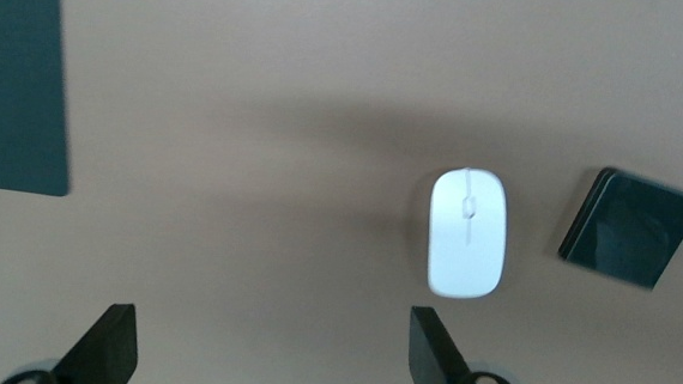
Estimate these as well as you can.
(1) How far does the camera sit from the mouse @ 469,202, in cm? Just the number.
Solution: 37.2
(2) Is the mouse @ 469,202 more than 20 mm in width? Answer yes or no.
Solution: Yes
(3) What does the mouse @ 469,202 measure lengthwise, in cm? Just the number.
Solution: 11.2
